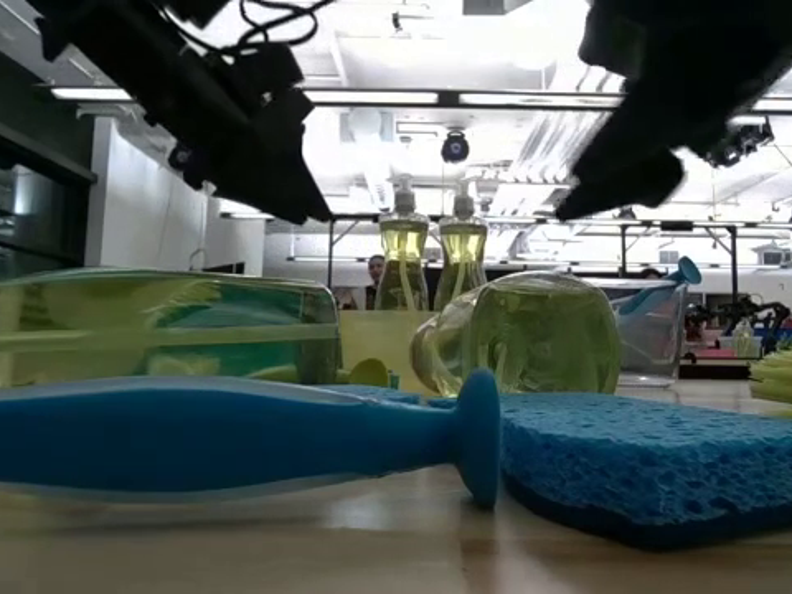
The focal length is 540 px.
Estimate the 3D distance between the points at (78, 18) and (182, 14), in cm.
6.4
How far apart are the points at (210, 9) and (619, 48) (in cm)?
27.9
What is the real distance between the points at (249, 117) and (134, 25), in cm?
10.4
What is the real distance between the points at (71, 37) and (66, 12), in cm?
1.4
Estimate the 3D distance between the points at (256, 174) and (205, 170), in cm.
9.5
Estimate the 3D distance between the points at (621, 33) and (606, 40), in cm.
1.2
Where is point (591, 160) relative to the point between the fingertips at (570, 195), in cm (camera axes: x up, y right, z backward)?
1.2, 0.2, 3.2
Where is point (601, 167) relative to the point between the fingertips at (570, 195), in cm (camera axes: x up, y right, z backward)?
0.8, 0.7, 3.3
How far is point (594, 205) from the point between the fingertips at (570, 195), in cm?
3.6
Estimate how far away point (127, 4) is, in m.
0.350
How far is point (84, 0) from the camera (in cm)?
34.4
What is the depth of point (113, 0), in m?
0.345
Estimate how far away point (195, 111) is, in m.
0.381
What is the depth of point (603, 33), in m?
0.332
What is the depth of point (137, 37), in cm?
35.5
